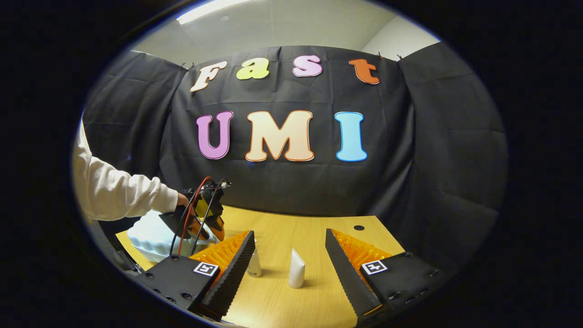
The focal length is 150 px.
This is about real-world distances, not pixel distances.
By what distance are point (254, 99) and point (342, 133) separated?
2.015 feet

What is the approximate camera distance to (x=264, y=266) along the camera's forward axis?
40.1 cm

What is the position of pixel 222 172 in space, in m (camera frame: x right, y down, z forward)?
(-0.438, 0.036, 0.847)

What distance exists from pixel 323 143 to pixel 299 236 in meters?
0.56

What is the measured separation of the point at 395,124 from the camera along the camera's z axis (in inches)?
29.15

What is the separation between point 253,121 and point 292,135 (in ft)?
0.85

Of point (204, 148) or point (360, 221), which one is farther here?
point (204, 148)

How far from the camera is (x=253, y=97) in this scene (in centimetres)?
85.6

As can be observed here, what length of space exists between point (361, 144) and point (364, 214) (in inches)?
19.07

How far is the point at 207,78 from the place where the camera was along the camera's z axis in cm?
93.7

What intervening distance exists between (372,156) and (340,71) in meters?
0.74

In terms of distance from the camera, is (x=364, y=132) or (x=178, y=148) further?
(x=178, y=148)

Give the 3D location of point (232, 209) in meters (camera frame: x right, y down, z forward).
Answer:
(-0.378, 0.304, 0.847)

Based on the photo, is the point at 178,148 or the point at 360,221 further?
the point at 178,148

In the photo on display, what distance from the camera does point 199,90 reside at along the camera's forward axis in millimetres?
912

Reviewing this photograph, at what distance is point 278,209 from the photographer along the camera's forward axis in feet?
2.74

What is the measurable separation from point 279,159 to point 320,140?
255 mm

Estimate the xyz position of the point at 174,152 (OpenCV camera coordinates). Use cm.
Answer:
(-95.0, -14.2, 89.2)

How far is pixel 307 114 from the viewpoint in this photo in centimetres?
79.8

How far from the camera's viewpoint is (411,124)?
0.72 metres

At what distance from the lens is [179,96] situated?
3.037 feet
